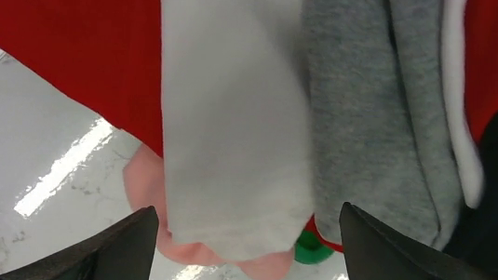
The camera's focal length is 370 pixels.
Input: The gripper needs to line up with the grey t-shirt at (367, 86); what side-to-side move does that take? Measure in meters. Tell me briefly. It may not be in the frame, in which case answer 'NOT_FOUND'.
Output: 0.056 meters right to line up with the grey t-shirt at (367, 86).
Input: Find a pink lobe and give the pixel. It may not be in the frame, in which case answer 'NOT_FOUND'.
Output: (148, 198)
Input: How far in front of the end effector tip, along its axis, is the green scrap? Measure in meters. Tell me briefly. It may not be in the frame, in which case answer 'NOT_FOUND'.
Output: Approx. 0.036 meters.
